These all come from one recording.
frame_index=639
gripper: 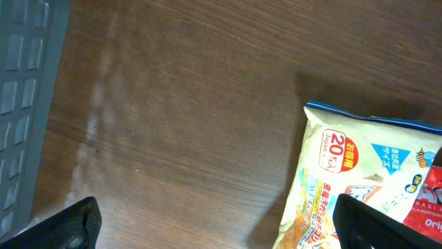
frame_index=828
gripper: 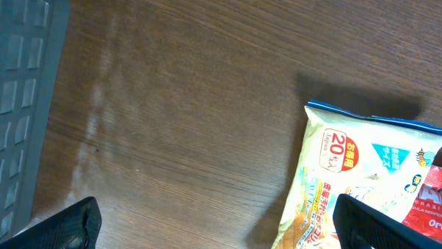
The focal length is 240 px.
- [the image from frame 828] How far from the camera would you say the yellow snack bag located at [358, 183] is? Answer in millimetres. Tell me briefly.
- Estimated at 216 millimetres.
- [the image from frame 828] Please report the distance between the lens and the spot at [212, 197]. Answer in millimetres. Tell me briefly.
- 281 millimetres or so.
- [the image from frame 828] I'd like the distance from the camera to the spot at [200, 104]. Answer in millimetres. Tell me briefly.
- About 259 millimetres.
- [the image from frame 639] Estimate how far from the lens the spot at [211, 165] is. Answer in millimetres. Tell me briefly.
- Maybe 272 millimetres.
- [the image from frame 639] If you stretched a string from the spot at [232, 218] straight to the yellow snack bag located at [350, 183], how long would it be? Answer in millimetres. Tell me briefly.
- It's about 139 millimetres.
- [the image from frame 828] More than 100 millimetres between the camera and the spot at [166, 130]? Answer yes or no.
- Yes
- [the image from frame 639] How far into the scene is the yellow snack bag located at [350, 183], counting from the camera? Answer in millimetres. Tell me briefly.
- The yellow snack bag located at [350, 183] sits about 217 millimetres away.
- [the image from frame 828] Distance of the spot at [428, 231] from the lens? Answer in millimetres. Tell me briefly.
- The depth is 240 millimetres.
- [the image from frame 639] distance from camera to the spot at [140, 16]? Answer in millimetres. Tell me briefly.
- About 242 millimetres.
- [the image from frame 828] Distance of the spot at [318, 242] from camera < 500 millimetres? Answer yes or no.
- Yes
